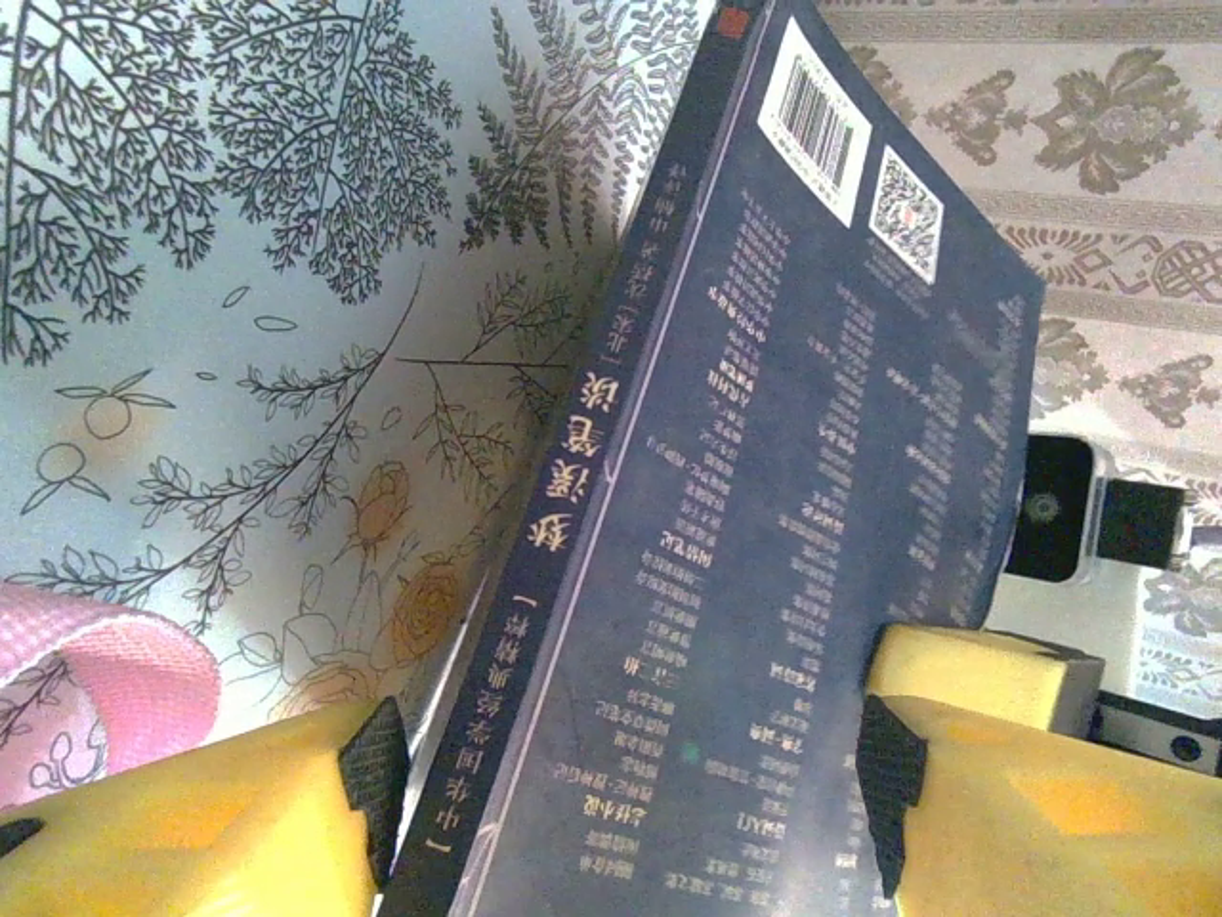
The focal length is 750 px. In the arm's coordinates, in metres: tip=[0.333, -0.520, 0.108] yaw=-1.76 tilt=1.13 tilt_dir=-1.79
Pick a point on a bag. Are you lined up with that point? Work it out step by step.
Bag: pixel (96, 669)
Spot straight below the gripper: (550, 703)
Gap right in the picture ≈ -0.019 m
Gap up in the picture ≈ -0.006 m (measured in the arm's xy plane; from this camera angle, the point appears above the landing spot)
Picture right, in the arm's axes = (cos(yaw), sin(yaw)) = (cos(-1.76), sin(-1.76)) = (-0.188, -0.982)
Picture up, in the arm's axes = (-sin(yaw), cos(yaw)) = (0.982, -0.188)
Move = gap right × picture right + gap up × picture up = -0.019 × (-0.188, -0.982) + (-0.006) × (0.982, -0.188) = (-0.002, 0.020) m
New position = tip + move = (0.333, -0.520) + (-0.002, 0.020) = (0.331, -0.500) m
Distance to move = √((-0.002)² + 0.020²) = 0.02010 m
Lined up (within 0.02 m)? 0.02010 ≥ 0.02, so no
